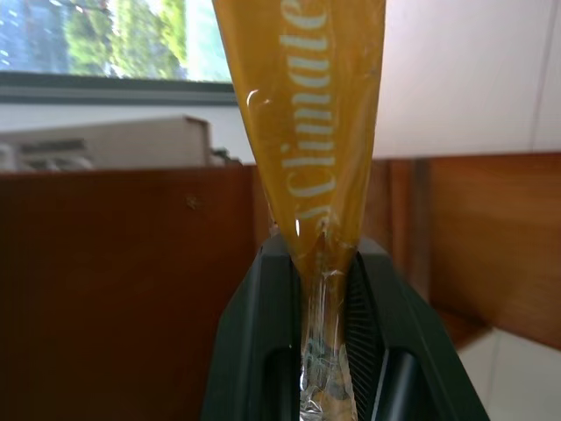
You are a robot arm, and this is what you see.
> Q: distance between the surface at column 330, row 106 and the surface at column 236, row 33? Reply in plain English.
A string stretched from the surface at column 330, row 106 to the surface at column 236, row 33 would measure 2.3cm.
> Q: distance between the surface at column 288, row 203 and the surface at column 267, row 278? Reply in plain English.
A string stretched from the surface at column 288, row 203 to the surface at column 267, row 278 would measure 1.6cm.
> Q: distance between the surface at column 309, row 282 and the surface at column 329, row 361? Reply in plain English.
A string stretched from the surface at column 309, row 282 to the surface at column 329, row 361 would measure 2.6cm.
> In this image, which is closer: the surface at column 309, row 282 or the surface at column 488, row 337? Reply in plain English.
Of the surface at column 309, row 282 and the surface at column 488, row 337, the lower depth value goes to the surface at column 309, row 282.
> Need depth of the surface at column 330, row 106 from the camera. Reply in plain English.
The picture puts the surface at column 330, row 106 at a depth of 6.9cm.
